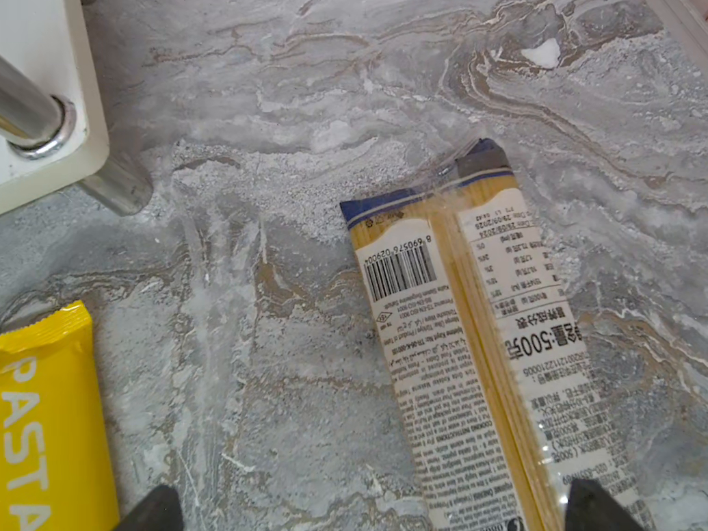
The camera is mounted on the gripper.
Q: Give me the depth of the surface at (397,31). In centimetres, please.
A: 27.4 centimetres, roughly.
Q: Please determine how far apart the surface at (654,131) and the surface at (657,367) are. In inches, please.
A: They're about 4.6 inches apart.
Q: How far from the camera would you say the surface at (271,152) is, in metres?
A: The camera is 0.262 metres from the surface at (271,152).
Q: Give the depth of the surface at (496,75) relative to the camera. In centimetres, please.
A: The surface at (496,75) sits about 25.7 centimetres away.
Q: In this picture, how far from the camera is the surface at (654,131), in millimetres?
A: Estimated at 236 millimetres.
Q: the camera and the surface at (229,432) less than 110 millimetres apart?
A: No
